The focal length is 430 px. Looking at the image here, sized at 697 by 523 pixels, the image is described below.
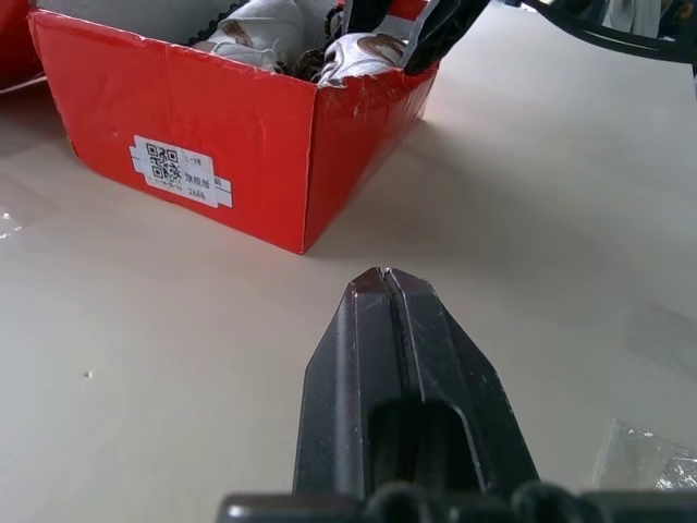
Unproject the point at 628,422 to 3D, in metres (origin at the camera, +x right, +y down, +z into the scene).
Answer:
(0.097, 0.055, 0.147)

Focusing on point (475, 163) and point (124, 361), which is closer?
point (124, 361)

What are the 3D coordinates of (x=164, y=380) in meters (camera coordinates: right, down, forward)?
(-0.058, 0.038, 0.136)

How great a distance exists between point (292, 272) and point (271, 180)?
3.9 centimetres

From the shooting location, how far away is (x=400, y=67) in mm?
207

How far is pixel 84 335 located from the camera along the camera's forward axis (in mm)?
145

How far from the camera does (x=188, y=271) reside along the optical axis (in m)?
0.174

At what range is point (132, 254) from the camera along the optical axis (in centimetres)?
17.8

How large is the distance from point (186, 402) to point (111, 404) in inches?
0.86

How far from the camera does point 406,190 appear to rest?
0.239 metres

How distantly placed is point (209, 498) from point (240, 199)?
11.4 centimetres

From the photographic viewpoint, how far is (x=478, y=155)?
280 millimetres

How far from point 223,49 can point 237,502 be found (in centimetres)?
21.7

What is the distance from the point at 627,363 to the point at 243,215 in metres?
0.169

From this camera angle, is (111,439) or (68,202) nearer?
(111,439)

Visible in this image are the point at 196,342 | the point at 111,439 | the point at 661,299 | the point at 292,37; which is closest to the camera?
the point at 111,439

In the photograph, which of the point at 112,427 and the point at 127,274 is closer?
the point at 112,427

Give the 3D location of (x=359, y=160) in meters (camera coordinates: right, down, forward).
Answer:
(0.005, -0.048, 0.200)

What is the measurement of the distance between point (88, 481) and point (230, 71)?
133 mm

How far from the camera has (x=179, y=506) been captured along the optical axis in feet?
0.365

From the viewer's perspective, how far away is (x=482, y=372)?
6.5cm

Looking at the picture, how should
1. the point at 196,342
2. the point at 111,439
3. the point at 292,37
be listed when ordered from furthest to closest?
the point at 292,37, the point at 196,342, the point at 111,439

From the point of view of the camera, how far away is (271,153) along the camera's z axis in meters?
0.161
